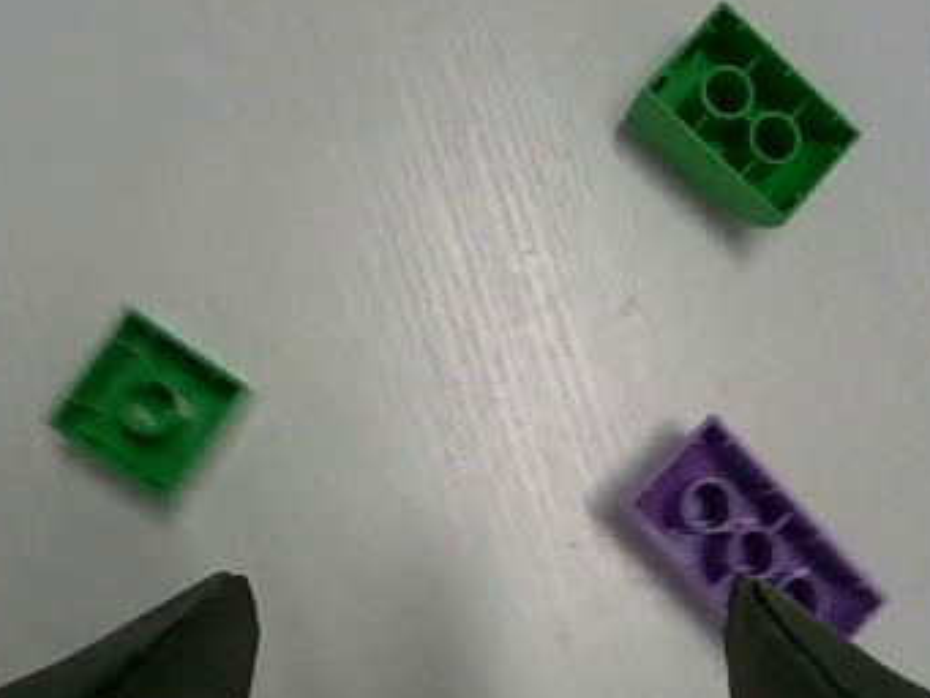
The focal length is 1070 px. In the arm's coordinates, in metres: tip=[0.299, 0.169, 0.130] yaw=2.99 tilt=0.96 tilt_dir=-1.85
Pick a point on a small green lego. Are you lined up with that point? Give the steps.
Small green lego: pixel (145, 407)
Spot straight below the gripper: (422, 582)
Gap right in the image ≈ -0.065 m
Gap up in the image ≈ 0.040 m
Image right, in the arm's axes = (cos(yaw), sin(yaw)) = (cos(2.99), sin(2.99)) = (-0.989, 0.151)
Image up, in the arm's axes = (-sin(yaw), cos(yaw)) = (-0.151, -0.989)
Move = gap right × image right + gap up × image up = -0.065 × (-0.989, 0.151) + 0.040 × (-0.151, -0.989) = (0.058, -0.049) m
Goal = tip + move = (0.299, 0.169) + (0.058, -0.049) = (0.357, 0.120) m
Distance to move = √(0.058² + (-0.049)²) = 0.076 m
Lined up (within 0.02 m)? 0.076 ≥ 0.02, so no
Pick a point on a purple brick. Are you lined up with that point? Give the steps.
Purple brick: pixel (710, 511)
Spot straight below the gripper: (422, 582)
Gap right in the image ≈ 0.068 m
Gap up in the image ≈ 0.018 m
Image right, in the arm's axes = (cos(yaw), sin(yaw)) = (cos(2.99), sin(2.99)) = (-0.989, 0.151)
Image up, in the arm's axes = (-sin(yaw), cos(yaw)) = (-0.151, -0.989)
Move = gap right × image right + gap up × image up = 0.068 × (-0.989, 0.151) + 0.018 × (-0.151, -0.989) = (-0.070, -0.008) m
Goal = tip + move = (0.299, 0.169) + (-0.070, -0.008) = (0.229, 0.161) m
Distance to move = √((-0.070)² + (-0.008)²) = 0.070 m
Lined up (within 0.02 m)? 0.070 ≥ 0.02, so no
